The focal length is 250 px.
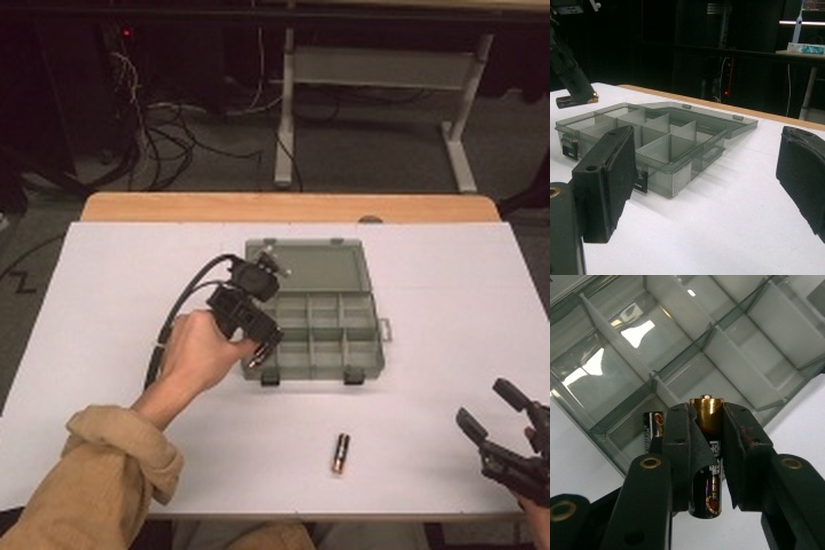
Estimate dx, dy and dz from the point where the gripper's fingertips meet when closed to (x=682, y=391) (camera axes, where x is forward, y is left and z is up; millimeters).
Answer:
(69, 11, 23)

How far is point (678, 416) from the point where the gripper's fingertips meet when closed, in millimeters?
30

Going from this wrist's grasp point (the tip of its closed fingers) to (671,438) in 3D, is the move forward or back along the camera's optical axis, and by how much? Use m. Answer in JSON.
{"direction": "back", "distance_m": 0.040}

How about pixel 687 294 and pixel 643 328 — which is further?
pixel 643 328

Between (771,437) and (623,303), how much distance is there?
15.0cm

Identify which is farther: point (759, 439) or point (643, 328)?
point (643, 328)

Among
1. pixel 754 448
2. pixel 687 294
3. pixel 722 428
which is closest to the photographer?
pixel 754 448

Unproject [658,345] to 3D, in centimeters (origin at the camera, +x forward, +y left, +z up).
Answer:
(18.4, 2.2, 5.0)

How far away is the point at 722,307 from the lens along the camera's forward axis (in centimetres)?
19.6

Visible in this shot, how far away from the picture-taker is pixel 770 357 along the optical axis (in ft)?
0.647

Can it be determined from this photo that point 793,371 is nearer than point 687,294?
No

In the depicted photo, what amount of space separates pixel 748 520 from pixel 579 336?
18.1 cm

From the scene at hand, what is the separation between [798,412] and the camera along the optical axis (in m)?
0.196

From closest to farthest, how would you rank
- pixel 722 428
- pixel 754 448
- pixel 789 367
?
1. pixel 754 448
2. pixel 722 428
3. pixel 789 367

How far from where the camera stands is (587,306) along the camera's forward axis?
0.480ft

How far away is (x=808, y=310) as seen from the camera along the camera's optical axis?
0.676ft

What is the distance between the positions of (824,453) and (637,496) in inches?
7.23

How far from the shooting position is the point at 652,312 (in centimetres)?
18.6

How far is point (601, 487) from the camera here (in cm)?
16.8

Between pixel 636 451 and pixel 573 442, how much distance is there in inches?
1.70

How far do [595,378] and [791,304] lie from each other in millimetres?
139

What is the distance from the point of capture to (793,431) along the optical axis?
19.4 centimetres

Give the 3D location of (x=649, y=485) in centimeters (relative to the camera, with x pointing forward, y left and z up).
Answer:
(6.0, 0.9, -1.8)

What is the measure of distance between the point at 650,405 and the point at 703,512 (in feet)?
0.339

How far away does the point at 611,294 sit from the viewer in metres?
0.182

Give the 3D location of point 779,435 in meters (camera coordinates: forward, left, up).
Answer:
(0.192, -0.071, -0.018)

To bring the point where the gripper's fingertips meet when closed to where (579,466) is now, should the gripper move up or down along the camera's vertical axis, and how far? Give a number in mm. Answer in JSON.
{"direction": "down", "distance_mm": 29}
